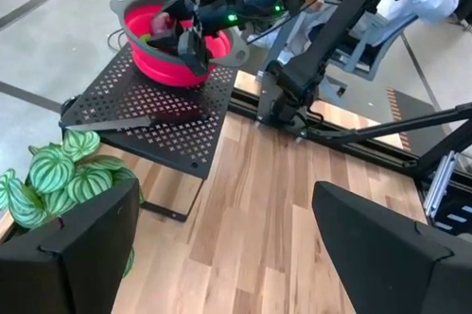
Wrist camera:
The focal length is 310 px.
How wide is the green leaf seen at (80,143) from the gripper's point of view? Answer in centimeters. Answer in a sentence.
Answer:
A gripper closing on the green leaf seen at (80,143) needs an opening of about 5 cm.
